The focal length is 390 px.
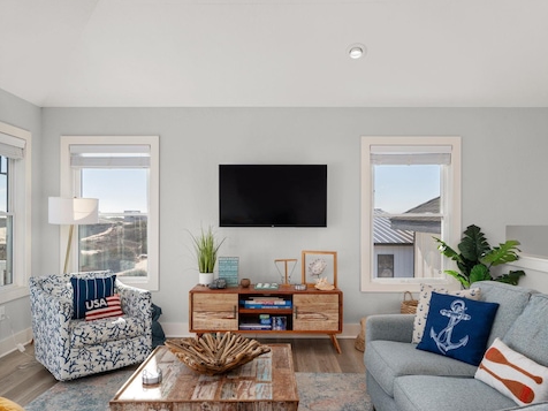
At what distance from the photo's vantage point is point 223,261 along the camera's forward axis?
391 cm

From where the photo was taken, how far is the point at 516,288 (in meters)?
2.20

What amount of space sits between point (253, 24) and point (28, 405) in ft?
10.6

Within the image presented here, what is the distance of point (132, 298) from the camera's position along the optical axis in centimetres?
334

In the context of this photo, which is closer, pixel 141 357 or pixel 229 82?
pixel 141 357

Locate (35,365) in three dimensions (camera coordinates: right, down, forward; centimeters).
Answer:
(-201, 135, 330)

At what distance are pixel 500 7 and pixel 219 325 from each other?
3.58m

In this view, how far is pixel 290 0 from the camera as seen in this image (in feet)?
9.96

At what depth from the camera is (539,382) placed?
156 centimetres

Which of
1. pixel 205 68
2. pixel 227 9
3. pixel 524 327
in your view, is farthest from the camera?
pixel 205 68

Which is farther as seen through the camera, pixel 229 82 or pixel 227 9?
pixel 229 82

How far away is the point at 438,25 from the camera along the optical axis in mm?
3217

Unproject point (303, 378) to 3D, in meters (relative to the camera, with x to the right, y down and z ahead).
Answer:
(0.23, 1.35, 3.06)

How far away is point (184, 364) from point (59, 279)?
5.82ft

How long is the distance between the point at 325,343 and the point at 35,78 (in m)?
3.74

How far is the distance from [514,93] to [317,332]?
306 cm

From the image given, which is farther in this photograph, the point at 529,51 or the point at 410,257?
the point at 410,257

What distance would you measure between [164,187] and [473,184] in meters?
3.26

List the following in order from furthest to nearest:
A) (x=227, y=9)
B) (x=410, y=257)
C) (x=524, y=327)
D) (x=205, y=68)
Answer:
1. (x=410, y=257)
2. (x=205, y=68)
3. (x=227, y=9)
4. (x=524, y=327)

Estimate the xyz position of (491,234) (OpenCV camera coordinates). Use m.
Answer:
(2.28, 0.30, 4.14)

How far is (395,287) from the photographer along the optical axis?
413 centimetres

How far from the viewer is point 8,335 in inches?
141

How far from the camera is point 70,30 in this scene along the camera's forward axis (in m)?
3.24
